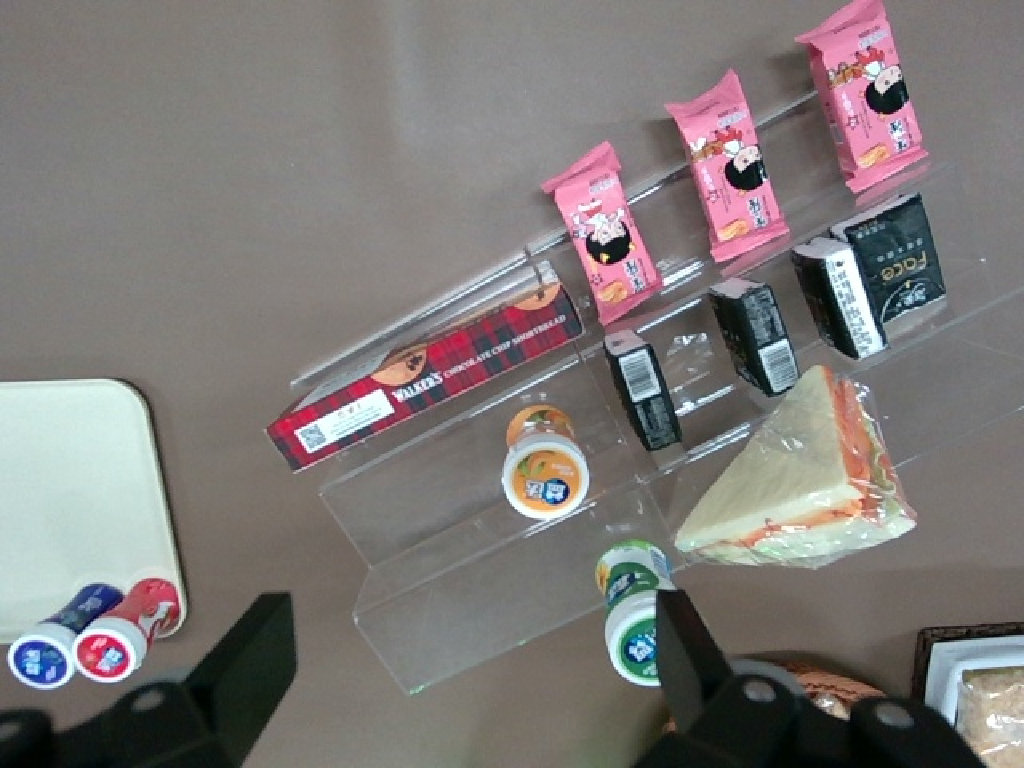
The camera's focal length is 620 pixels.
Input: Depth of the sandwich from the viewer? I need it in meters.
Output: 0.331 meters
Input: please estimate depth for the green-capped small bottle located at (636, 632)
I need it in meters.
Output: 0.350 meters
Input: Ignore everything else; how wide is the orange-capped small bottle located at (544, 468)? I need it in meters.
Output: 0.050 meters
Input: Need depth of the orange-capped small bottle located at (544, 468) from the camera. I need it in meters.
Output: 0.389 meters
